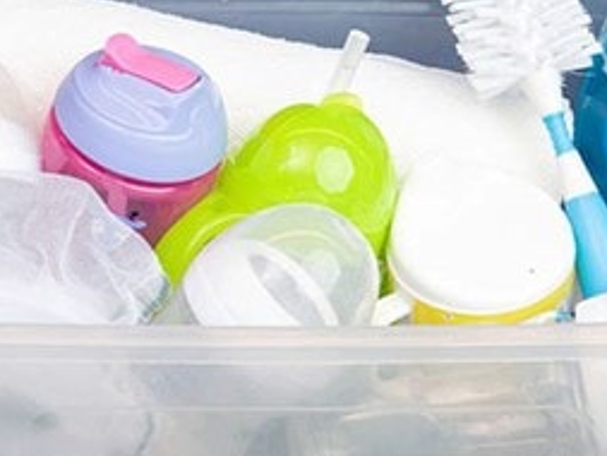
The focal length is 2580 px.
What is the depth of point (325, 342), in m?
0.964
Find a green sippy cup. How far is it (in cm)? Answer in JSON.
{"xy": [298, 171], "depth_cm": 105.7}
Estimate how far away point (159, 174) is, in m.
1.052
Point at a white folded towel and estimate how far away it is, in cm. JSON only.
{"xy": [236, 70], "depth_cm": 114.5}
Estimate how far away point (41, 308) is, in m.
1.000
